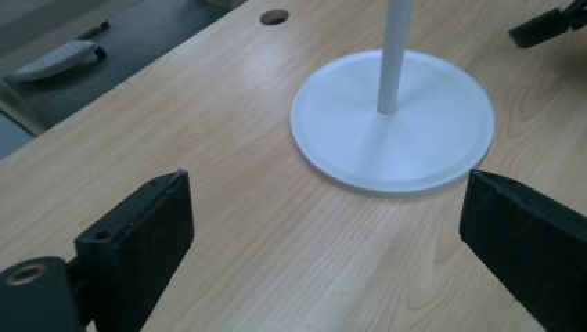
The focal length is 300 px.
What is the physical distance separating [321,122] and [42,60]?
1793 millimetres

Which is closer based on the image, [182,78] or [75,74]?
[182,78]

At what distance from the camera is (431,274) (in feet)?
0.766

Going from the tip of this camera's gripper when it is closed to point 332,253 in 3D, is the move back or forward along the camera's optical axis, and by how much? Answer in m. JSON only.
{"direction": "forward", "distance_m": 0.141}

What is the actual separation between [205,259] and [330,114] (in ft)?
0.641

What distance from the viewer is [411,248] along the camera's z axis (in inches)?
9.72

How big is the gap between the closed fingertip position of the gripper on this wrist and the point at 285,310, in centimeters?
16.1

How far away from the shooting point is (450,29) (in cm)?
39.6

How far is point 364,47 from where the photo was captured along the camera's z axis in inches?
15.91

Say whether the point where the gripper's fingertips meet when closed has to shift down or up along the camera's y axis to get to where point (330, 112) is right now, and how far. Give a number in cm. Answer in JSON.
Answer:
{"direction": "up", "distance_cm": 6.7}

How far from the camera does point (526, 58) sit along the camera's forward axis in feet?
1.139

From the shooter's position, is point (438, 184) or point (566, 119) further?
point (566, 119)

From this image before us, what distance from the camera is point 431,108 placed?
31.6cm

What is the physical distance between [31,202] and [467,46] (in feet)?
1.804

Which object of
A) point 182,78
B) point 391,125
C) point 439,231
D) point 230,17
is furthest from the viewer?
point 230,17

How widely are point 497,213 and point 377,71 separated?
310mm

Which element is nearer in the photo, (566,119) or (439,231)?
(439,231)

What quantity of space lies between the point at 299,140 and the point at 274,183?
0.053 metres

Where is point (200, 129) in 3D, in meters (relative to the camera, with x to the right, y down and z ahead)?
(-0.113, -0.045, 0.363)

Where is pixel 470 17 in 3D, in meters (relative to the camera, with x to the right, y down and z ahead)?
(0.240, -0.203, 0.405)

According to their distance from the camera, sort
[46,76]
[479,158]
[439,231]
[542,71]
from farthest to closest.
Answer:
1. [46,76]
2. [542,71]
3. [479,158]
4. [439,231]

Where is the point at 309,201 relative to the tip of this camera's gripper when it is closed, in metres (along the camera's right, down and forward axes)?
(0.005, 0.026, 0.172)

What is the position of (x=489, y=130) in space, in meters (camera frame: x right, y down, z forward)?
(0.190, -0.035, 0.289)

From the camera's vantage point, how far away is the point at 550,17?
10.60 inches

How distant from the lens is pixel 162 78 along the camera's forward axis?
17.11 inches

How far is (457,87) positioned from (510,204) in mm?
297

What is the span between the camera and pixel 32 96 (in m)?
1.553
